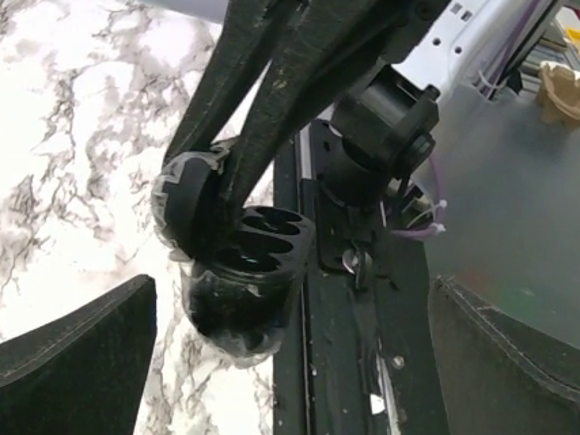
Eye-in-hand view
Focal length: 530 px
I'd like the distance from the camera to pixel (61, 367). roughly 95mm
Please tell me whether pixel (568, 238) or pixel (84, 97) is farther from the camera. pixel (568, 238)
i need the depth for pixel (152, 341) roughly 149mm
